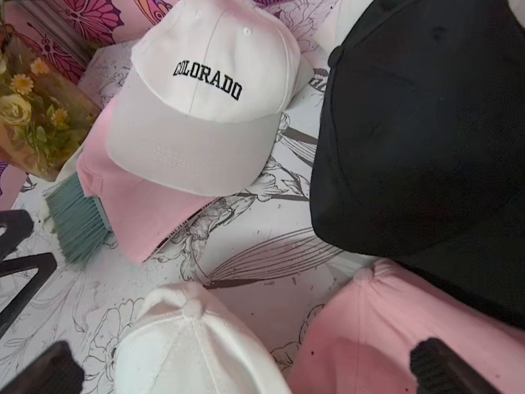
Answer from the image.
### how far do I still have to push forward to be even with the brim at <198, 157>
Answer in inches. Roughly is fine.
10 in

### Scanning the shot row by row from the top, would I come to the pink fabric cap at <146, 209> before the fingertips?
yes

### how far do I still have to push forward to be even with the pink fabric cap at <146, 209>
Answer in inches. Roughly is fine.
10 in

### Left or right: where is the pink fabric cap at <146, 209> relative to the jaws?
left

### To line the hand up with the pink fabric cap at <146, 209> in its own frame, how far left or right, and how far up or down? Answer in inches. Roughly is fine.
4 in to the left and 5 in down

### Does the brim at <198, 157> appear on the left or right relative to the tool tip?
left

